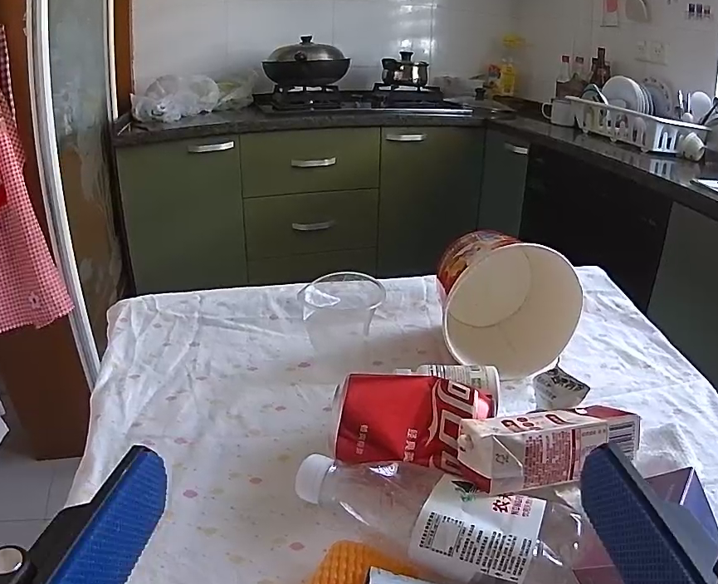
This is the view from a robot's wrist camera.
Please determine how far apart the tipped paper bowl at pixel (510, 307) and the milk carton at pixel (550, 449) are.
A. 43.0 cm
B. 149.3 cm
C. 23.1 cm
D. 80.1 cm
C. 23.1 cm
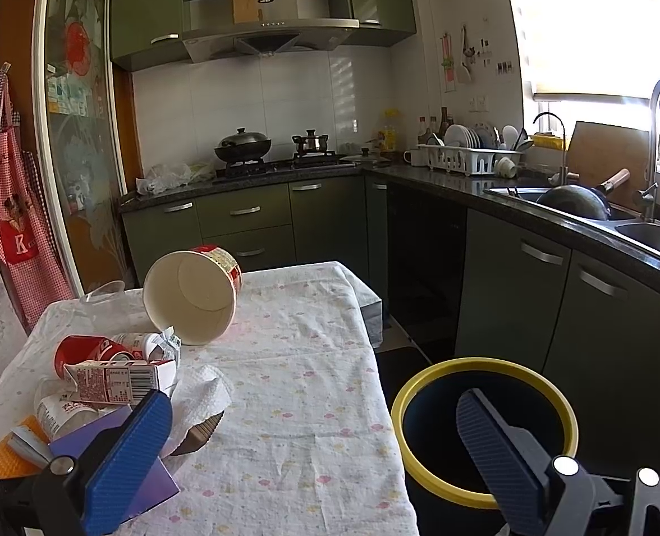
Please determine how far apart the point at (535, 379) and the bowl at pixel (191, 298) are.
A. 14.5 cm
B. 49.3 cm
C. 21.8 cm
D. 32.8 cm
B. 49.3 cm
